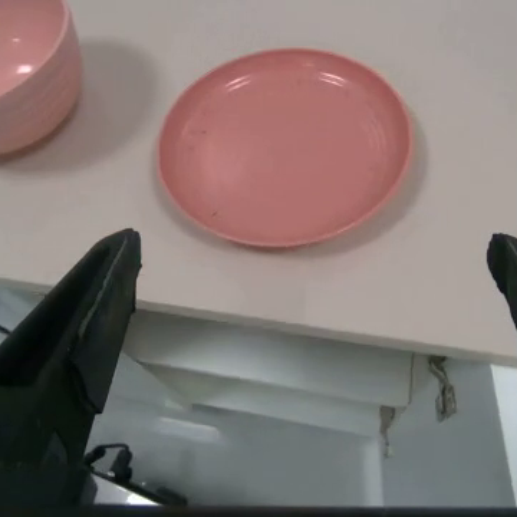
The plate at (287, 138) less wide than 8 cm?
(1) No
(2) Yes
(1) No
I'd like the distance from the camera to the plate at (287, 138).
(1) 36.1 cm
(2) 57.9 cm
(1) 36.1 cm
